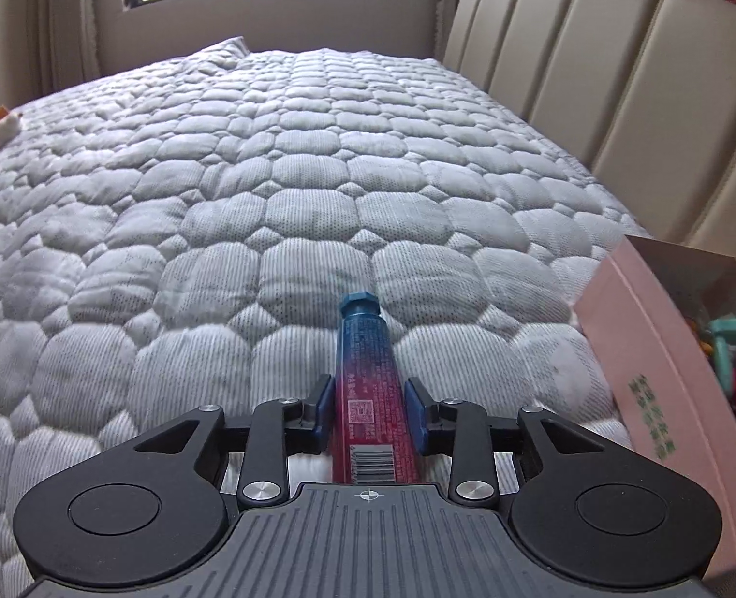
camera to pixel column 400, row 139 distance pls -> About 39 centimeters
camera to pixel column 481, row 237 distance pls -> About 27 centimeters
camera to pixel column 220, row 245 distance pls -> About 23 centimeters
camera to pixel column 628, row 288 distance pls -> About 17 centimeters
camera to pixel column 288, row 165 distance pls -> About 32 centimeters
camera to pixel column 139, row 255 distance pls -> About 22 centimeters
